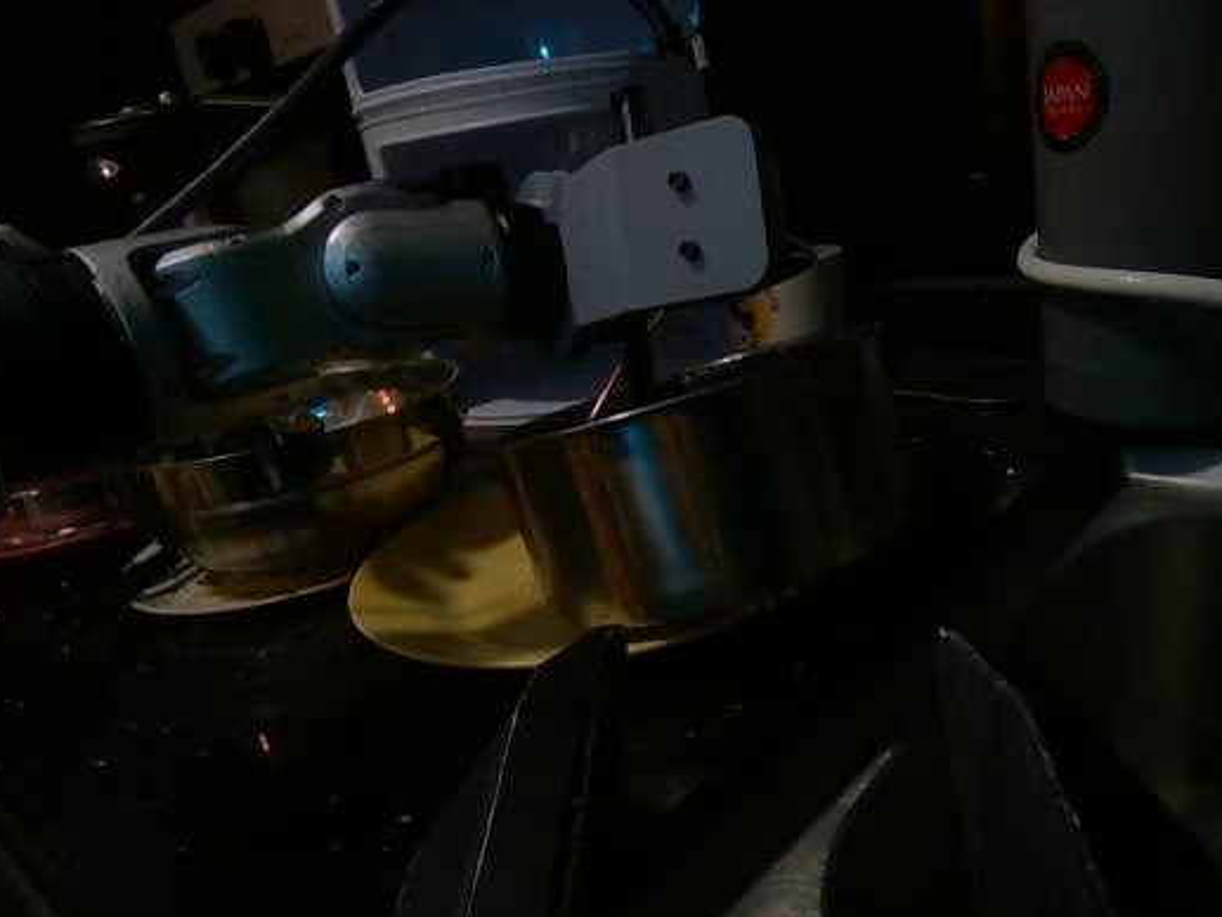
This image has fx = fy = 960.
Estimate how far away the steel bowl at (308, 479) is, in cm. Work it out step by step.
Physical span ≈ 14.2 cm
Edge pixels: (176, 546), (455, 406)
Apparent span = √((455 − 176)² + (546 − 406)²) = 312 px
Distance = focal length × physical span ÷ apparent span = 960 × 14.2 ÷ 312 = 43.7 cm
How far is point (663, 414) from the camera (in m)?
0.276
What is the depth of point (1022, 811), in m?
0.085
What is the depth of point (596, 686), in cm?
9.1
